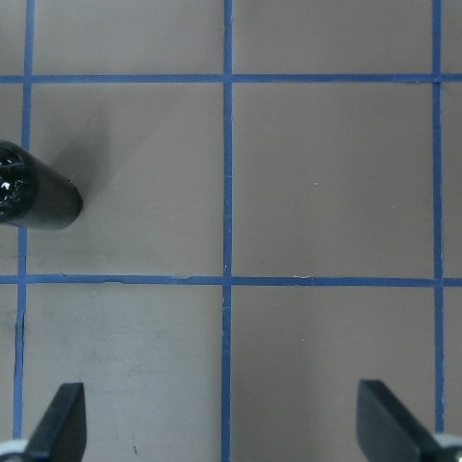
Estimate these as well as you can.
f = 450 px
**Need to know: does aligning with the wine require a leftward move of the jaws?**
Yep.

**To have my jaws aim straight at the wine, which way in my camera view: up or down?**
up

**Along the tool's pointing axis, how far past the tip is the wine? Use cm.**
20.3

